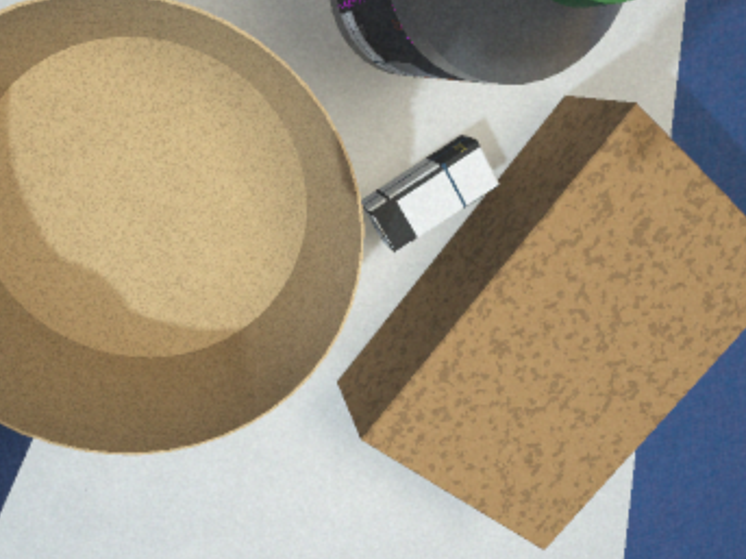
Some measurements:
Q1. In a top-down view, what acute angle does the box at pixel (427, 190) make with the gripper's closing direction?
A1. 32 deg

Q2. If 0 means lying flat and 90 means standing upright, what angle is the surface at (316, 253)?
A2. 78 deg

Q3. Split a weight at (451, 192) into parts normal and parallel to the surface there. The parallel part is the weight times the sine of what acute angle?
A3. 0 deg

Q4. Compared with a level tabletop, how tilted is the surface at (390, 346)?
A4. 90 deg

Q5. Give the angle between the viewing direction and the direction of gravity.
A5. 22 deg

